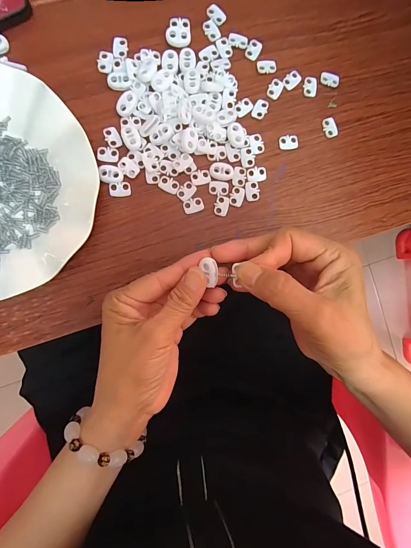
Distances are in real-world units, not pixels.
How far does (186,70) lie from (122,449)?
12.77 inches

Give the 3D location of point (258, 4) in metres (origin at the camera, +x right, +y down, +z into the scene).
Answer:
(0.052, -0.263, 0.289)

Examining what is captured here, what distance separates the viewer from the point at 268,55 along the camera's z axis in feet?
0.94

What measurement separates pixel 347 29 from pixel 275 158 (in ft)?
0.52

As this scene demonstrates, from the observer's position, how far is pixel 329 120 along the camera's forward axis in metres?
0.29

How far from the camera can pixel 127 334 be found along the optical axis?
7.97 inches

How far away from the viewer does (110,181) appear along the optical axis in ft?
0.87

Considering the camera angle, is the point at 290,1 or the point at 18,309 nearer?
the point at 18,309

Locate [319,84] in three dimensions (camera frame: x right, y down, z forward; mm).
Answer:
(113, -187, 293)

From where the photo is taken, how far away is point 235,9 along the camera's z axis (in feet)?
0.93

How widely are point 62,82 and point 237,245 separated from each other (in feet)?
0.73

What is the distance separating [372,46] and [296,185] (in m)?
0.17

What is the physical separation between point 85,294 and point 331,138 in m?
0.28

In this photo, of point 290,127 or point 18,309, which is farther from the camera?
point 290,127

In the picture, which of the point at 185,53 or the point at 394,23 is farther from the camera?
the point at 394,23

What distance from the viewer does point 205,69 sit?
278 millimetres

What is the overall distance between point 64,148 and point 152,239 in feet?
0.34

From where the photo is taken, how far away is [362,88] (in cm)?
30.0

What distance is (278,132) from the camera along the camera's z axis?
0.945 ft

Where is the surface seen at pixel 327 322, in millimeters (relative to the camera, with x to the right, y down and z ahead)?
(74, 30, 180)

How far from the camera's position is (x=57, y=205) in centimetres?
25.4
